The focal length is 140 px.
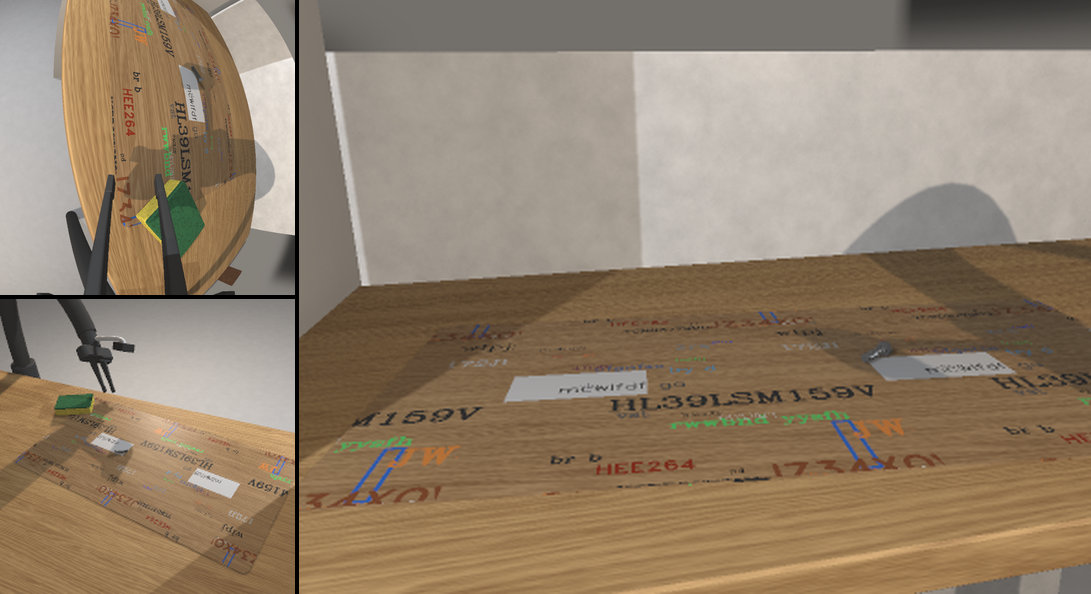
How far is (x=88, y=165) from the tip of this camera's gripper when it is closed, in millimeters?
52

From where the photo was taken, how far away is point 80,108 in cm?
13.5

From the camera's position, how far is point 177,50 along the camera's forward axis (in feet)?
0.787

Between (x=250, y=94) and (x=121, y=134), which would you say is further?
(x=250, y=94)

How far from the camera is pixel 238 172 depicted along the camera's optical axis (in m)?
0.363

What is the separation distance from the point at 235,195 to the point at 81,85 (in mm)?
452

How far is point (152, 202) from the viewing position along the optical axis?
0.168 metres

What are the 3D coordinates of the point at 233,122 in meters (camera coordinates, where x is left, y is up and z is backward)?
(-0.249, 0.072, -0.359)

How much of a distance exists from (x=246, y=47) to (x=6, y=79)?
5.236 ft

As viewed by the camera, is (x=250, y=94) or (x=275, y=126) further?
(x=250, y=94)

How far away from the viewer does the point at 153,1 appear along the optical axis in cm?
22.8

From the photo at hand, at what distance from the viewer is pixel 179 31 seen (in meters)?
0.259

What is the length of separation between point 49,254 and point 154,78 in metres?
1.363

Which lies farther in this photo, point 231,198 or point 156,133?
point 231,198

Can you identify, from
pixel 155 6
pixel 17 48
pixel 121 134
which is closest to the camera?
pixel 121 134

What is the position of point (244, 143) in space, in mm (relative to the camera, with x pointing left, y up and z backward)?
(-338, 11, -416)

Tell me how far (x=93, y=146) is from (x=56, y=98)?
104.0 cm

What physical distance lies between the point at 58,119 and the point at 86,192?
0.993m

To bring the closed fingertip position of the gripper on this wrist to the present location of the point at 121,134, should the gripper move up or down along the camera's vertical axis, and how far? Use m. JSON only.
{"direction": "up", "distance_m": 0.043}

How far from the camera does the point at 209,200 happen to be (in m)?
0.261

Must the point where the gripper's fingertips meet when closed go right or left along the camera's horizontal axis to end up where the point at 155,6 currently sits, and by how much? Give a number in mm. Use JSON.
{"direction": "right", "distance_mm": 43}

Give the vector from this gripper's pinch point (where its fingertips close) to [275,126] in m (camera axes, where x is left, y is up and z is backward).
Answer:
(-0.607, 0.120, -0.348)

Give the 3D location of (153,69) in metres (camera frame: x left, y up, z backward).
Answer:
(-0.011, 0.117, -0.195)

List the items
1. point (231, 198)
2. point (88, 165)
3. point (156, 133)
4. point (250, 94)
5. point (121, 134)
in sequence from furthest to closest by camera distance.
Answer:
1. point (250, 94)
2. point (231, 198)
3. point (156, 133)
4. point (121, 134)
5. point (88, 165)

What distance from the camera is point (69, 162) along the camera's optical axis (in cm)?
92.4

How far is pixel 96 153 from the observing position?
0.466 feet
